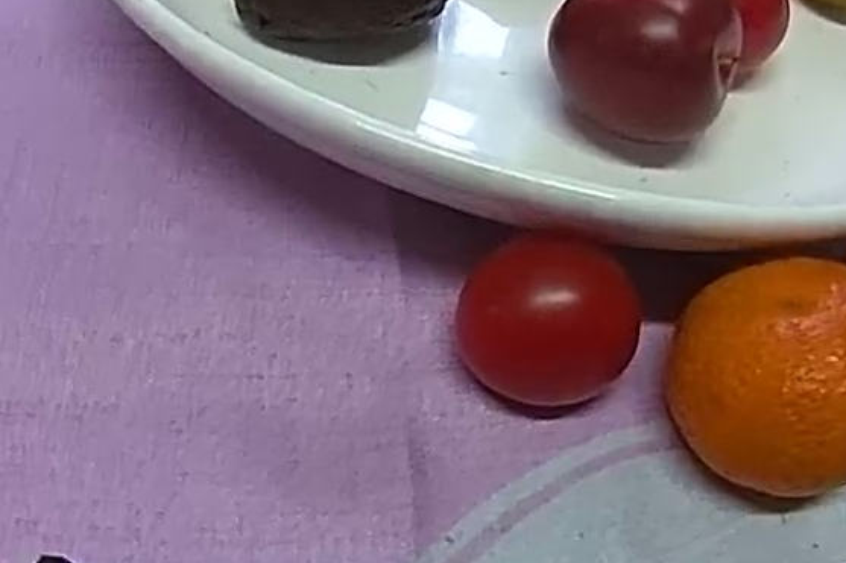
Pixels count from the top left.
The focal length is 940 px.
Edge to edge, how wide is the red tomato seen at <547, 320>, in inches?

1.2

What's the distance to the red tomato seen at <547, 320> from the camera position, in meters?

0.151

